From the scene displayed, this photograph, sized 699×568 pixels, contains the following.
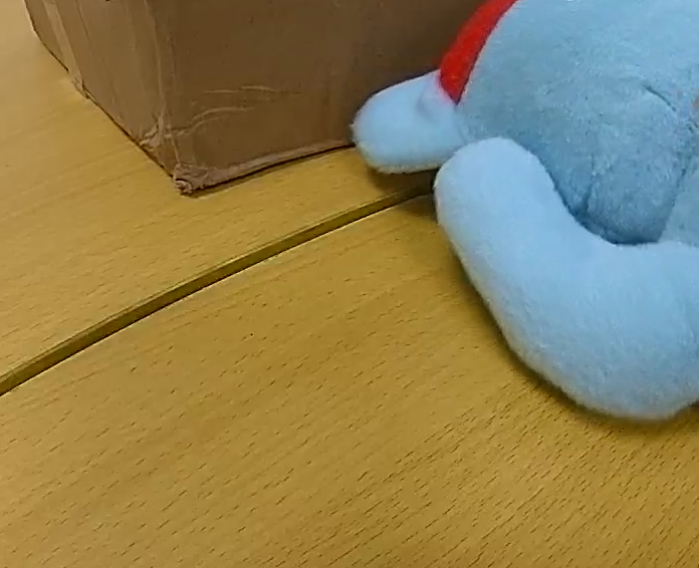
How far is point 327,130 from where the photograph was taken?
0.221 m

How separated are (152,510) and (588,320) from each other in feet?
0.348

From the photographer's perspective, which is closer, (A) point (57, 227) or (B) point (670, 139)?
(B) point (670, 139)

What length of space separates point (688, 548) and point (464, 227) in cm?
9.5

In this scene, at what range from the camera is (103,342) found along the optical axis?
16.0 centimetres

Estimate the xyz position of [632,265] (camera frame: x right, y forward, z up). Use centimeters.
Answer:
(6.5, 13.2, 0.7)

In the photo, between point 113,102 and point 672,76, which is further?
point 113,102

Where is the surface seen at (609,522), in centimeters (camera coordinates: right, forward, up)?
(5.9, 12.2, -5.1)

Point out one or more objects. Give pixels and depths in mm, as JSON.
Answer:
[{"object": "cardboard box", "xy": [280, 38], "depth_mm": 183}]

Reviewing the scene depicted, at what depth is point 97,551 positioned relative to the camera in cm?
11.5

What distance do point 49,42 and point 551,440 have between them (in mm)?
377

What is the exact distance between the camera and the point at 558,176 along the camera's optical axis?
0.503ft

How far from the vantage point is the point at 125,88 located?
0.220 metres

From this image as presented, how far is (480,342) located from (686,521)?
0.071m

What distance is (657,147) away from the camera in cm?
13.5

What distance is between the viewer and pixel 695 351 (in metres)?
0.124

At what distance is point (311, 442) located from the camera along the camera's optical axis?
0.138m
